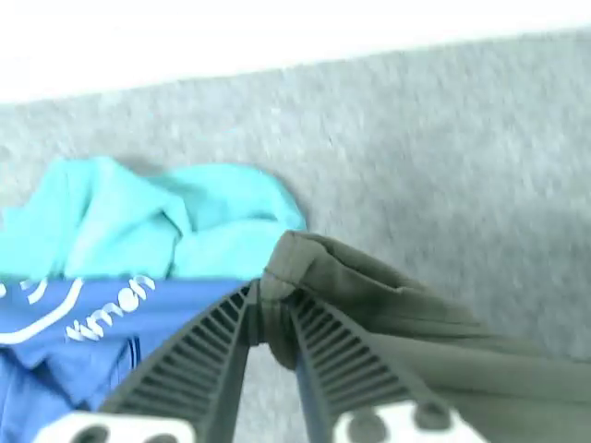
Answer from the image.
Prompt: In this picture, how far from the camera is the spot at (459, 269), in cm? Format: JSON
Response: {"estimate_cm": 32.2}

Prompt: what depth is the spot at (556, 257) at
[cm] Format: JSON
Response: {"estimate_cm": 32.1}

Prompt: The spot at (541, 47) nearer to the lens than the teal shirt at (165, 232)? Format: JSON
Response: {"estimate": false}

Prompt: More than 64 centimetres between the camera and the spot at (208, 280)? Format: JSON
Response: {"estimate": false}

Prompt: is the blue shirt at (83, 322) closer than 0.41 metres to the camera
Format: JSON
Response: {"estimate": true}

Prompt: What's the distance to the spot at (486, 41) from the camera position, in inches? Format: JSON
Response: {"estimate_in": 15.3}

